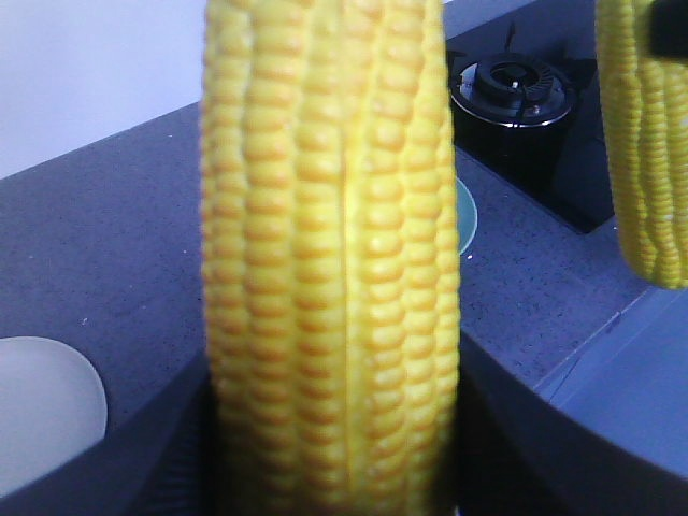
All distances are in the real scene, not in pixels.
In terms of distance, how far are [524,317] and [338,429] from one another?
477 mm

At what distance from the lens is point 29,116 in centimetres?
62.3

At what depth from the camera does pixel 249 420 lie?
91 mm

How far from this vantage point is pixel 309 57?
8.2cm

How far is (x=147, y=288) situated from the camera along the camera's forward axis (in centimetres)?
53.5

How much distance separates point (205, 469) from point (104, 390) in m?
0.424

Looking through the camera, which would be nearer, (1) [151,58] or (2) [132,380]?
(2) [132,380]

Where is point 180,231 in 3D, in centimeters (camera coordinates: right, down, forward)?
(-16.4, -0.3, 58.1)

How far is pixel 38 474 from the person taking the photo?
0.418 meters

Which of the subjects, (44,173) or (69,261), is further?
(44,173)

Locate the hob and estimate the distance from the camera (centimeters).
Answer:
(512, 86), 73.5 centimeters

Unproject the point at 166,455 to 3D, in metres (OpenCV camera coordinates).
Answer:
(-0.023, 0.031, 0.075)

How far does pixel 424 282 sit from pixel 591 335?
0.488 meters

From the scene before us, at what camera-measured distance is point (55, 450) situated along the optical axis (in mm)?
430

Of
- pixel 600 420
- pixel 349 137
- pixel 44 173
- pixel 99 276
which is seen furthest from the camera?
pixel 600 420

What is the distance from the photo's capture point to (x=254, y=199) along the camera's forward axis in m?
0.085

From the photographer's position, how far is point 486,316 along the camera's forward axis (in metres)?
0.523

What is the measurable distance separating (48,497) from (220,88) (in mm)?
62
